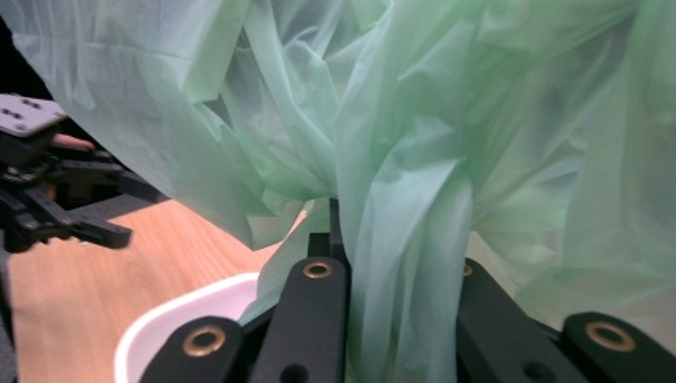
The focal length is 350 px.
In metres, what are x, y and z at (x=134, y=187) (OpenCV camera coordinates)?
(-0.209, -0.004, 0.357)

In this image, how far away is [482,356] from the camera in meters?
0.051

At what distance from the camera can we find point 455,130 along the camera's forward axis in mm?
74

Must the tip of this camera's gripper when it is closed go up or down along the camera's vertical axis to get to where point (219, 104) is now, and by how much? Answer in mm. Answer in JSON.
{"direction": "up", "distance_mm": 33}

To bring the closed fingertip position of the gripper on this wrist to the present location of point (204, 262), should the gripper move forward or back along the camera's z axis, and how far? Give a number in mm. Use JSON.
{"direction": "forward", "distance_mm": 383}

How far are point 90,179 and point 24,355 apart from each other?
21.5 cm

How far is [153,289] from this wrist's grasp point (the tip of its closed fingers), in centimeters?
43.8

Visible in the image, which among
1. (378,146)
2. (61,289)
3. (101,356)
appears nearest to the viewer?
(378,146)

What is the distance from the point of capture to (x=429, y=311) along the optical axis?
62mm

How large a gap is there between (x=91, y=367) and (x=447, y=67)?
1.513 ft

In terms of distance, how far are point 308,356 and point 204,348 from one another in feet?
0.056

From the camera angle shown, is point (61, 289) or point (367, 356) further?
point (61, 289)

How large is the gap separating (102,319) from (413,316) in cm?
47.3

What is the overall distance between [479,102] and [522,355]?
0.053 metres

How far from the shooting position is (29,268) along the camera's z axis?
465 millimetres

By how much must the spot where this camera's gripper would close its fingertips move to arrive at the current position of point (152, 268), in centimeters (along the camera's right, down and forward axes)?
(-26.6, 10.1, 36.7)

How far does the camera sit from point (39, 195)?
0.948 feet

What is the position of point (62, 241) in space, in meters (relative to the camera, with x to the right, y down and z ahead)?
(-0.404, 0.075, 0.507)

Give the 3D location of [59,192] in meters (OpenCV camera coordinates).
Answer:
(-0.261, 0.001, 0.323)

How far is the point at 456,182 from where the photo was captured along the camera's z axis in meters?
0.072

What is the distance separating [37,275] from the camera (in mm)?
458

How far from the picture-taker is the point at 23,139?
284 millimetres

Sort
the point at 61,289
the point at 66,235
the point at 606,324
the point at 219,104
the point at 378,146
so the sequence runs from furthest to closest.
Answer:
the point at 61,289
the point at 66,235
the point at 219,104
the point at 378,146
the point at 606,324

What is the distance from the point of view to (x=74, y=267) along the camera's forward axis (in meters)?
0.471

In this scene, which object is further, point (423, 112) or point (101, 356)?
point (101, 356)

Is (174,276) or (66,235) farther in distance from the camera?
(174,276)

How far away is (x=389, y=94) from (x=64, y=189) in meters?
0.368
